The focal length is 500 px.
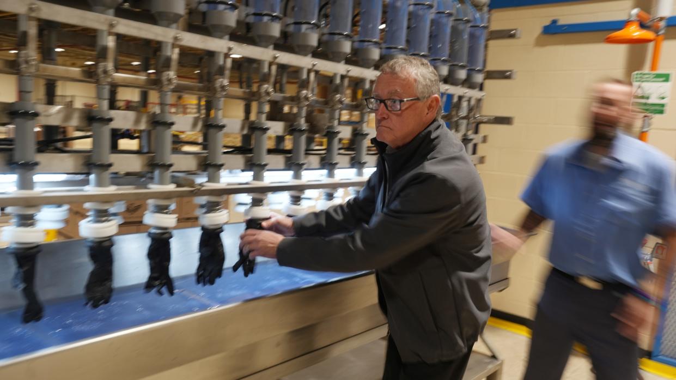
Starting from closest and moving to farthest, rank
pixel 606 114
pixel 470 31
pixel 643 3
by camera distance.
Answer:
pixel 606 114 < pixel 470 31 < pixel 643 3

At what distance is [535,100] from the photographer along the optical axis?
9.95 feet

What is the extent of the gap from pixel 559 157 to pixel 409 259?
80 cm

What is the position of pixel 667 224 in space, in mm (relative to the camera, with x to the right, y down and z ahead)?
(963, 100, 1457)

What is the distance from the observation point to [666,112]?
2637mm

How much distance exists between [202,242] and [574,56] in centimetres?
250

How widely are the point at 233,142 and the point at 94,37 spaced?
1515mm

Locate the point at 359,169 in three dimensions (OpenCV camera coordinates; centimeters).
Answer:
(8, -7, 178)

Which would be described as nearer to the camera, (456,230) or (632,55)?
(456,230)

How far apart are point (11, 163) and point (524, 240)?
5.13ft

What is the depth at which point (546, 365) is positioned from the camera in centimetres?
166

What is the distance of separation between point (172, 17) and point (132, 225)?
4.45 feet

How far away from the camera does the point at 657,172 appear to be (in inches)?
57.9

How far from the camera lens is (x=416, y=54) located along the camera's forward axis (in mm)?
1814

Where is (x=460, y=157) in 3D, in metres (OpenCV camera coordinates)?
(0.29, -0.08, 1.20)

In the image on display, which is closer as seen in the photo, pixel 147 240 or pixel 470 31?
pixel 147 240

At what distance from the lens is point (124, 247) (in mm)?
1542

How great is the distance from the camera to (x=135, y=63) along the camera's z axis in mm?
2375

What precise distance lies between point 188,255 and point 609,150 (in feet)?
4.50

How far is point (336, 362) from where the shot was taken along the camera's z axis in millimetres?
1795

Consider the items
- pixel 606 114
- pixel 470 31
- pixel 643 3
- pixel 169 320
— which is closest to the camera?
pixel 169 320

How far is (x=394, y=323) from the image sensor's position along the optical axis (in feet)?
4.19
